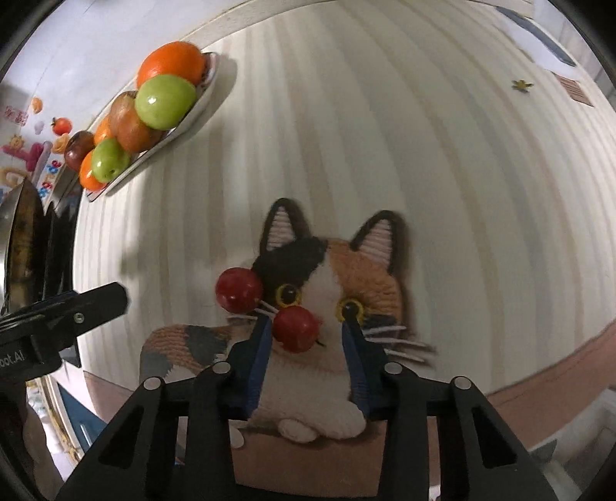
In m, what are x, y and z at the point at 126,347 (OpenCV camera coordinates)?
(-0.203, 0.096, 0.198)

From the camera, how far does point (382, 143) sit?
0.461 ft

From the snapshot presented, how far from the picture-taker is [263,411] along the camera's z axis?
143 millimetres

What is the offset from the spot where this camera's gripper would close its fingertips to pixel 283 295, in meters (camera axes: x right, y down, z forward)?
(-0.015, -0.016, 0.019)

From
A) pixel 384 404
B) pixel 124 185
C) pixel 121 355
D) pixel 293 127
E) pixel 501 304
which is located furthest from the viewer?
pixel 124 185

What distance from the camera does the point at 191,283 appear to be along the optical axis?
173 mm

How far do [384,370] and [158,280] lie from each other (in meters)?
0.198

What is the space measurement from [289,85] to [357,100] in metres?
0.067

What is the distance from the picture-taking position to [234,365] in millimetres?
77

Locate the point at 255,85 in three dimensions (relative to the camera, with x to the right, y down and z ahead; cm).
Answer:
(-5.1, -17.4, 18.3)

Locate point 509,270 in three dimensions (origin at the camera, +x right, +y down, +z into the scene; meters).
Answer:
(0.125, 0.005, 0.107)

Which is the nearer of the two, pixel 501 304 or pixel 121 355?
pixel 501 304

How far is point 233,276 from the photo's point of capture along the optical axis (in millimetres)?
138

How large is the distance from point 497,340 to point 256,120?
0.243m

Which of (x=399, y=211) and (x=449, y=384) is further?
(x=399, y=211)

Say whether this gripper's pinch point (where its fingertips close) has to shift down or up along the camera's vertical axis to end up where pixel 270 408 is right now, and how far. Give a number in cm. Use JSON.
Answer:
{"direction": "down", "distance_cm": 6.5}

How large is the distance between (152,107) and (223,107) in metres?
0.074

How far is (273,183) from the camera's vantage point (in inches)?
6.31

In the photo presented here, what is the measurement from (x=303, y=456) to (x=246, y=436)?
0.047 m

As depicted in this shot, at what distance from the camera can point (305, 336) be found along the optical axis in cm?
12.2

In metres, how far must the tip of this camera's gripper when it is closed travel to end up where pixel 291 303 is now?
0.022

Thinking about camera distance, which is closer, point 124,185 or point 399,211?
point 399,211

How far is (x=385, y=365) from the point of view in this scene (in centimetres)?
7.7

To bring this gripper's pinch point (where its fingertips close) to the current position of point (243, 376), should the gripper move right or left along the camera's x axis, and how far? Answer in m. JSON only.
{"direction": "left", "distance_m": 0.023}

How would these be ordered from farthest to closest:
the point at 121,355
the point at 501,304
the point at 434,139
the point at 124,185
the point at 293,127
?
1. the point at 124,185
2. the point at 121,355
3. the point at 293,127
4. the point at 434,139
5. the point at 501,304

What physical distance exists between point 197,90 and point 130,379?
0.340m

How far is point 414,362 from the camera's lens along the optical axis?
120mm
